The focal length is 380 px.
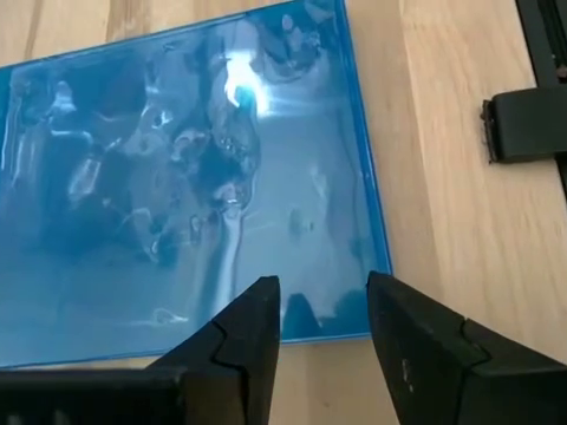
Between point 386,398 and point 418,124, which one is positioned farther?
point 418,124

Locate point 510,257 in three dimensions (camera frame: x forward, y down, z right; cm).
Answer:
(12.5, 1.5, 7.5)

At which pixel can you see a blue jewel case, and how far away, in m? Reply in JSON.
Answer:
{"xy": [170, 188], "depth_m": 0.148}

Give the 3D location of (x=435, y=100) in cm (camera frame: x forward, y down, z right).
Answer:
(14.5, -4.3, 5.8)

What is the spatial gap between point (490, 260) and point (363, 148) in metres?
0.06

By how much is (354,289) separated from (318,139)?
0.06 meters

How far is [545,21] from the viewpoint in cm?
14.7

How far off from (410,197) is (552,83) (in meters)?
0.07

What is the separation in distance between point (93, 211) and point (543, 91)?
17.1cm

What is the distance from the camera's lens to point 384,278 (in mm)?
101

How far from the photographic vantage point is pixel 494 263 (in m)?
0.12

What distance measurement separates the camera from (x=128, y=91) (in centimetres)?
16.2

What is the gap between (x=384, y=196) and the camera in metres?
0.14

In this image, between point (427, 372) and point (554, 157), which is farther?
point (554, 157)

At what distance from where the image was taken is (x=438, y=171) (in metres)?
0.14

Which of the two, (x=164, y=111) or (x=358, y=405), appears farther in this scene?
(x=164, y=111)

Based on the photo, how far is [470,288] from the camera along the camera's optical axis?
0.409 feet

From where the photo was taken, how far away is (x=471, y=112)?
0.463 ft
